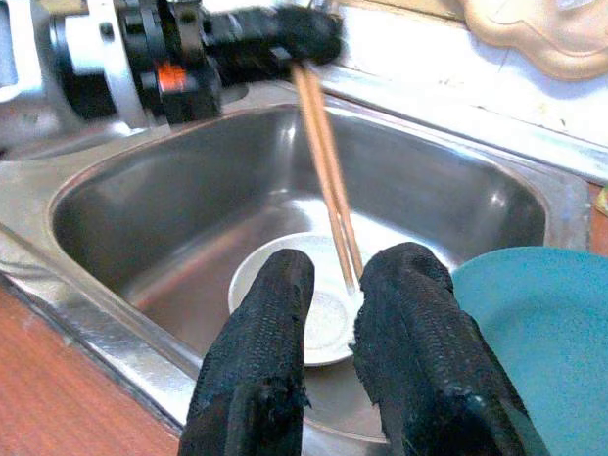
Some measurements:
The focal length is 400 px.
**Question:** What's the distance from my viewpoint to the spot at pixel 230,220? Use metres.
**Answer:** approx. 0.504 metres

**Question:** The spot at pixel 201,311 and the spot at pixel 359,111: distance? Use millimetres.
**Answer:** approx. 313 millimetres

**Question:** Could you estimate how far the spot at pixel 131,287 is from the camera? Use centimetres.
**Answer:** approx. 40.4 centimetres

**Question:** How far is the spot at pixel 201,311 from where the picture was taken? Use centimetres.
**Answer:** approx. 40.9 centimetres

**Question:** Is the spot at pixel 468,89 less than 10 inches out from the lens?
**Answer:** no

